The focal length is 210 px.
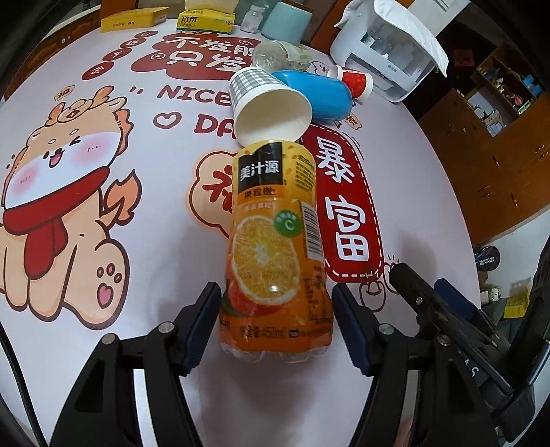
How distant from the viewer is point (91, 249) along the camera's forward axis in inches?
4.35

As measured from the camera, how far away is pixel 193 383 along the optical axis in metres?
0.11

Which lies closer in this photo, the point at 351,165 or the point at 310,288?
the point at 310,288

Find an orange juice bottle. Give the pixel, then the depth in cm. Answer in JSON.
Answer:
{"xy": [275, 254], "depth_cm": 9.8}

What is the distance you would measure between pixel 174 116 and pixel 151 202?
0.10 meters

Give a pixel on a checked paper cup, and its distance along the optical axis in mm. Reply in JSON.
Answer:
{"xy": [267, 105], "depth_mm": 157}

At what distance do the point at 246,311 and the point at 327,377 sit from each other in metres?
0.11

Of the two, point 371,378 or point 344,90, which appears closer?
point 371,378

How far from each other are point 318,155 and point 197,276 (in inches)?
7.25

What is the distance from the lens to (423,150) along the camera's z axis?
43.7cm

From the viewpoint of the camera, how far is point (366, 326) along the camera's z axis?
75mm

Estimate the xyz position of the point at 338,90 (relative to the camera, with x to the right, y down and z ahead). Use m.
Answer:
(0.083, -0.180, 0.215)

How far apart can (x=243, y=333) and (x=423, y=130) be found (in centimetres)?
231.8

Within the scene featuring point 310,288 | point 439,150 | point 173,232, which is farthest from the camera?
point 439,150

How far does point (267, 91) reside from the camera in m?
0.14

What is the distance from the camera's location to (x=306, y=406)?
0.410 feet

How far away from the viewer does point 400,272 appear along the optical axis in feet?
0.41

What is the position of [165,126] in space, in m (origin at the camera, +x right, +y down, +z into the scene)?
(-0.107, -0.106, 0.170)

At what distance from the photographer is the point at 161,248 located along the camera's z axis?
0.437 feet
